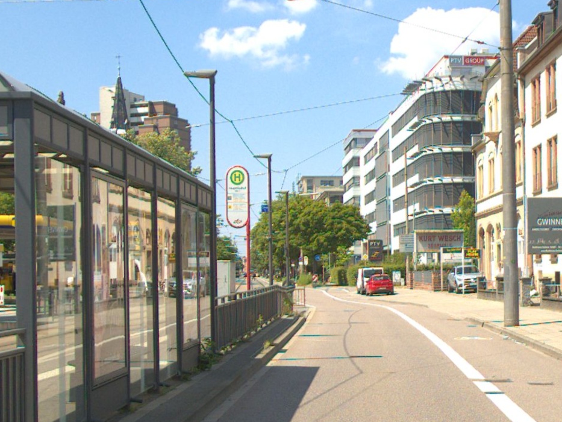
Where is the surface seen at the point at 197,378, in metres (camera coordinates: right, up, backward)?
(-1.11, -2.15, -13.19)

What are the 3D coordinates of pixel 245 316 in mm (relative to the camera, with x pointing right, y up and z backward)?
(-714, -2019, -19768)

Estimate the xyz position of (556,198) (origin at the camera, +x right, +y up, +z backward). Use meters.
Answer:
(11.17, 0.52, -38.67)

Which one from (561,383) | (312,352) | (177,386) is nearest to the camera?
(177,386)

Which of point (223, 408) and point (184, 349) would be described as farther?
point (184, 349)

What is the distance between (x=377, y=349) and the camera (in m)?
19.3

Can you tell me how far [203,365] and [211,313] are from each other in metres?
1.39

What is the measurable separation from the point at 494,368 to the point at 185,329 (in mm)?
5394

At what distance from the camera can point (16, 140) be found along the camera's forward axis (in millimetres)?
7402

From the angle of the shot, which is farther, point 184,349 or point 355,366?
point 355,366

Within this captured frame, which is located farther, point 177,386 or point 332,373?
point 332,373

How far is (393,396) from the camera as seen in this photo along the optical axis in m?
12.0

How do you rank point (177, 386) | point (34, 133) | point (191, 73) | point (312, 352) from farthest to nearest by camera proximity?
point (312, 352) > point (191, 73) > point (177, 386) > point (34, 133)

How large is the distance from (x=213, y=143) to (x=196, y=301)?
3861 mm

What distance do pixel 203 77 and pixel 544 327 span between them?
1140 centimetres

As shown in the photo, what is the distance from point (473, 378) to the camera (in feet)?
46.4

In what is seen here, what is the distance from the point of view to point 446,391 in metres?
12.4

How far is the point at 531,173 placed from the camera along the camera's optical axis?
4887 centimetres

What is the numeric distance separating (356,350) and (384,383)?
573 centimetres

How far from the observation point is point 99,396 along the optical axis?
8.80 meters

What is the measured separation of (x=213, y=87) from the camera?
56.3 ft

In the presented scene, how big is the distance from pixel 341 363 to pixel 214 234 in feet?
9.94

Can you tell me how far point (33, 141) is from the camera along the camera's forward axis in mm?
7366
